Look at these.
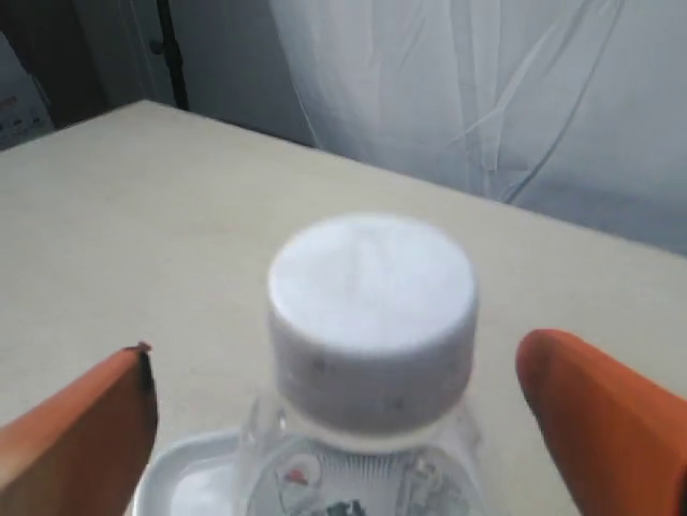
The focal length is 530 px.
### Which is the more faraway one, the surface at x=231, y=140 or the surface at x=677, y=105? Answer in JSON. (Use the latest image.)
{"answer": "surface at x=231, y=140"}

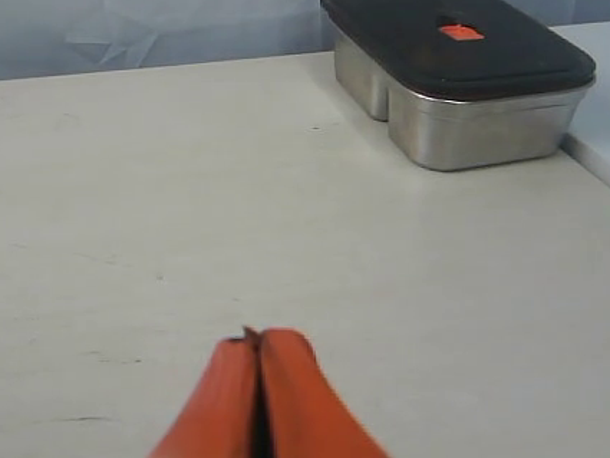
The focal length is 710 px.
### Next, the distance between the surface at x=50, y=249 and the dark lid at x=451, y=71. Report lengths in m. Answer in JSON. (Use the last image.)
{"answer_m": 0.288}

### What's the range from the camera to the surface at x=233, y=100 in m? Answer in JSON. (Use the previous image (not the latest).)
{"answer_m": 0.919}

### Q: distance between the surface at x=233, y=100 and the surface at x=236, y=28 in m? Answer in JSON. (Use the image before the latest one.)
{"answer_m": 0.135}

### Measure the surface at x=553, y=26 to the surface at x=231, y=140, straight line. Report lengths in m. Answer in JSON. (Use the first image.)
{"answer_m": 0.430}

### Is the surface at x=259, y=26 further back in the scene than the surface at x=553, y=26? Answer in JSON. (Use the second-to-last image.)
{"answer": true}

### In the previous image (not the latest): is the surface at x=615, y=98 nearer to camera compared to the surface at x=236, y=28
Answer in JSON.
{"answer": true}

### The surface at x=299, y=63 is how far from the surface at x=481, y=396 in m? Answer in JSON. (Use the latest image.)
{"answer_m": 0.407}

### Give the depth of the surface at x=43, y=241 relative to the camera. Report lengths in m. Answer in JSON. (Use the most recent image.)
{"answer_m": 0.434}

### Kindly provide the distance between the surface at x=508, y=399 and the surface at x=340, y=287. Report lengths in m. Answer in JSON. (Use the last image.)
{"answer_m": 0.107}

